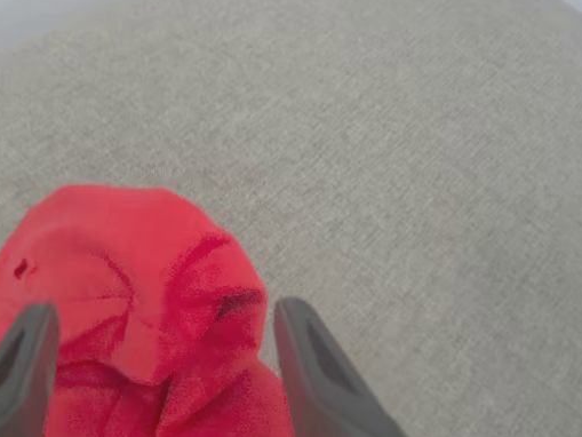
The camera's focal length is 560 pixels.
**What depth would a depth sensor at the camera report for the point at (116, 362)? (Unit: centimeters) A rough figure will do.**
approximately 13 cm

**What depth would a depth sensor at the camera report for the point at (186, 183)? (Unit: centimeters) A rough figure will do.**
approximately 21 cm

**What depth would a depth sensor at the camera report for the point at (130, 246)? (Unit: centimeters) A rough figure will do.**
approximately 12 cm

**What depth would a depth sensor at the camera report for the point at (497, 176)? (Unit: centimeters) A rough figure will do.**
approximately 27 cm

**What depth would a depth sensor at the camera report for the point at (353, 240)? (Unit: centimeters) A rough figure will do.**
approximately 22 cm

**What depth would a depth sensor at the camera report for the point at (369, 196)? (Unit: centimeters) A rough figure will do.**
approximately 23 cm

